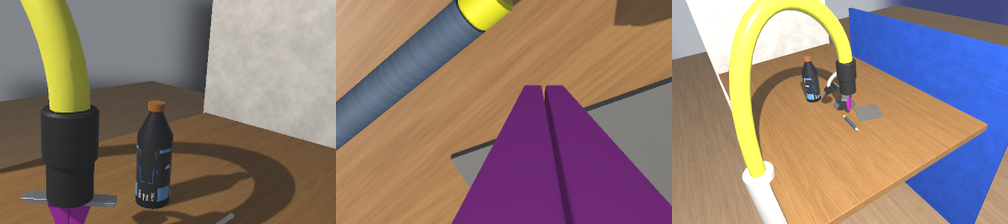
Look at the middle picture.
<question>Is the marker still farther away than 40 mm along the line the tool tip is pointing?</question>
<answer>No</answer>
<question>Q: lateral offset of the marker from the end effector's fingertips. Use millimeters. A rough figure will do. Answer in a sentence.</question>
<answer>It comes to 38 mm left.</answer>
